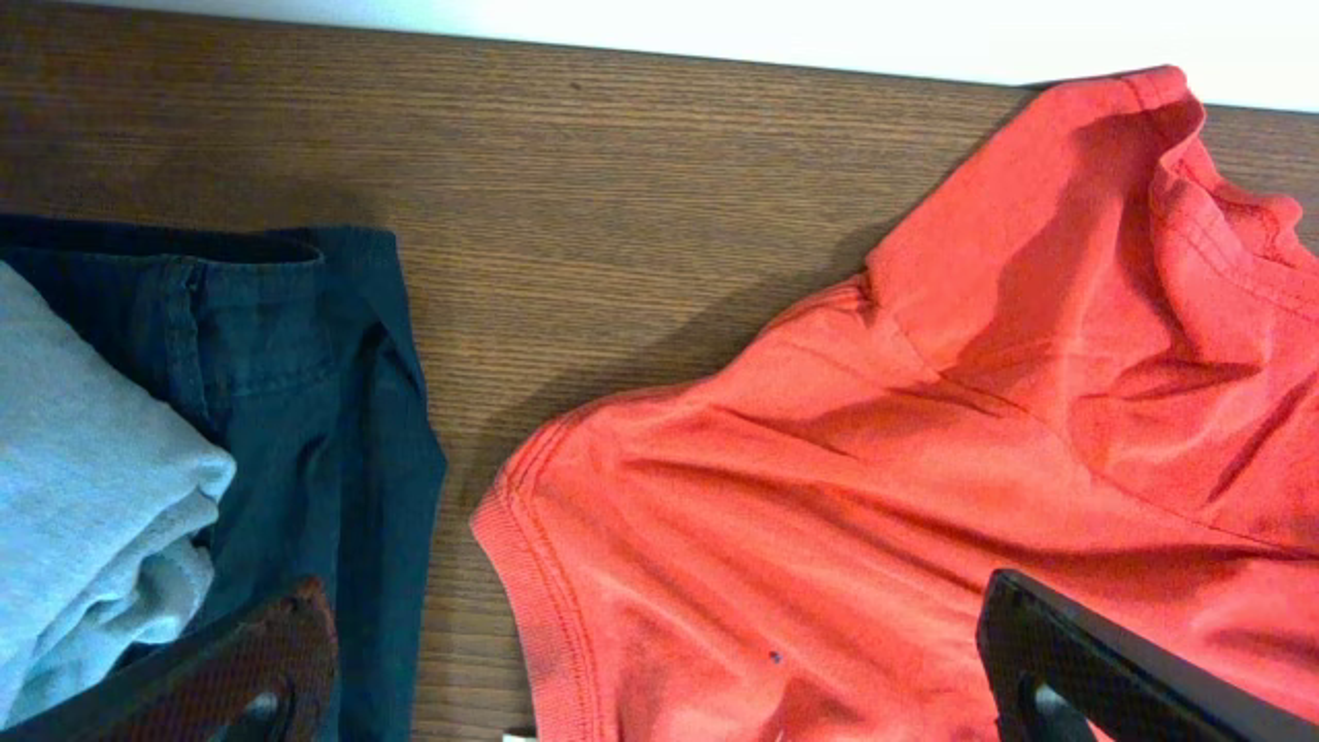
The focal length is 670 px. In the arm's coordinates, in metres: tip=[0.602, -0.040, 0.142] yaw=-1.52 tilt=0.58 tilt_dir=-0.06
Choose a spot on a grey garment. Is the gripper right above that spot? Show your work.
Grey garment: pixel (116, 477)
Where the gripper would land: (630, 517)
Gap right in the picture: about -0.123 m
Gap up in the picture: about 0.015 m
Picture right, in the arm's axes = (cos(yaw), sin(yaw)) = (cos(-1.52), sin(-1.52)) = (0.051, -0.999)
Picture up, in the arm's axes = (-sin(yaw), cos(yaw)) = (0.999, 0.051)
Move = gap right * picture right + gap up * picture up = -0.123 * (0.051, -0.999) + 0.015 * (0.999, 0.051) = (0.009, 0.124) m
Goal = tip + move = (0.602, -0.040) + (0.009, 0.124) = (0.611, 0.084) m
Length of the move = sqrt(0.009^2 + 0.124^2) = 0.124 m
Lined up (within 0.02 m)? 0.124 >= 0.02, so no
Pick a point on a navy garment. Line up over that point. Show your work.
Navy garment: pixel (254, 326)
Where the gripper would land: (630, 517)
Gap right in the picture: about -0.108 m
Gap up in the picture: about 0.057 m
Picture right, in the arm's axes = (cos(yaw), sin(yaw)) = (cos(-1.52), sin(-1.52)) = (0.051, -0.999)
Picture up, in the arm's axes = (-sin(yaw), cos(yaw)) = (0.999, 0.051)
Move = gap right * picture right + gap up * picture up = -0.108 * (0.051, -0.999) + 0.057 * (0.999, 0.051) = (0.051, 0.111) m
Goal = tip + move = (0.602, -0.040) + (0.051, 0.111) = (0.653, 0.071) m
Length of the move = sqrt(0.051^2 + 0.111^2) = 0.122 m
Lined up to begin with (within 0.02 m)? 0.122 >= 0.02, so no
